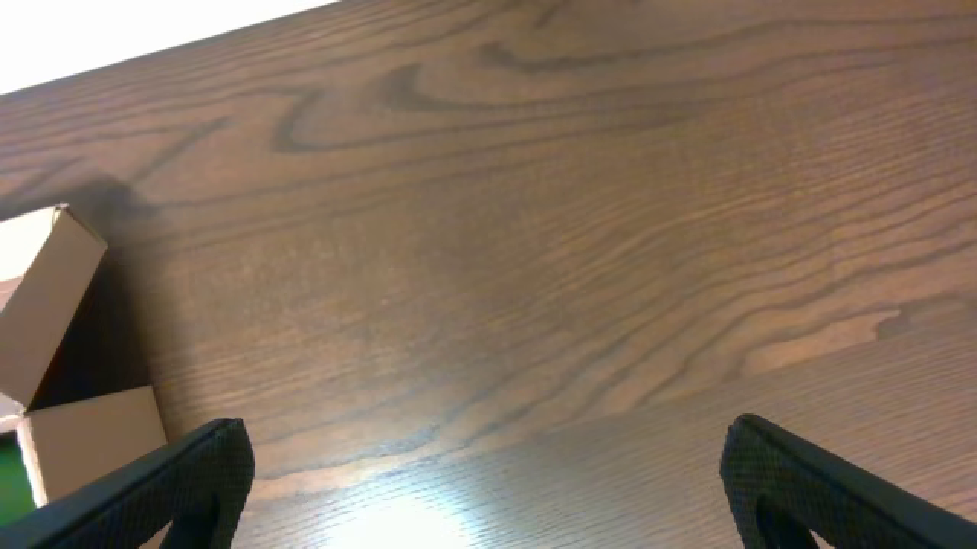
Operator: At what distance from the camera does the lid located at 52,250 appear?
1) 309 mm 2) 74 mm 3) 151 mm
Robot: 1) 309 mm
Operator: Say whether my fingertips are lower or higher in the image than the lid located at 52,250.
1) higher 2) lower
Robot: 2) lower
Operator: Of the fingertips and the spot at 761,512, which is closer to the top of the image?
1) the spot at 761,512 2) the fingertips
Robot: 2) the fingertips
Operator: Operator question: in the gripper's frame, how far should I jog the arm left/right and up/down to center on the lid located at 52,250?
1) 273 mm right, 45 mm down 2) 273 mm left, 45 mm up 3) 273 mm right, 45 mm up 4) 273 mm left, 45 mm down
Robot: 4) 273 mm left, 45 mm down
